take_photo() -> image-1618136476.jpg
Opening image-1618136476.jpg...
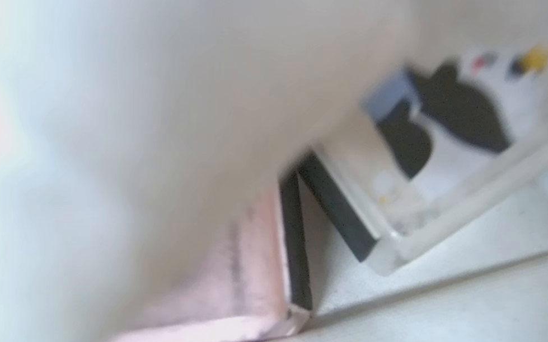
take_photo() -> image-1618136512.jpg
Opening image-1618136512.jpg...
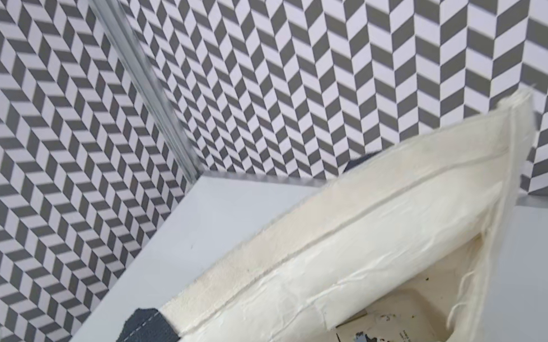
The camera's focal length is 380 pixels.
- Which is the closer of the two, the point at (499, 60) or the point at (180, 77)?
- the point at (499, 60)
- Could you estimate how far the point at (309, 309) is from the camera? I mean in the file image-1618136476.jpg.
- 11.8 cm
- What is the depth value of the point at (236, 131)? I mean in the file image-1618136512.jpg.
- 68.0 cm
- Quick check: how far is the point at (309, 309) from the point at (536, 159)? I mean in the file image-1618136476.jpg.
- 6.9 cm
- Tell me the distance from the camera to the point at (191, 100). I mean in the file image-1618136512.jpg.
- 68.2 cm
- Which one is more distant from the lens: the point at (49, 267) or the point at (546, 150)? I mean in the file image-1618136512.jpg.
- the point at (49, 267)
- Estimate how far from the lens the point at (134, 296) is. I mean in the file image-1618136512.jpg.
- 54.9 cm
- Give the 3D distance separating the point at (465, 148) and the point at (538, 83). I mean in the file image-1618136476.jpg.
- 2.3 cm
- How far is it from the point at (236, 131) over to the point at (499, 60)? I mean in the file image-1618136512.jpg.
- 37.1 cm
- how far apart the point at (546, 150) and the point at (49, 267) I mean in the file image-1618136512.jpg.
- 69.8 cm
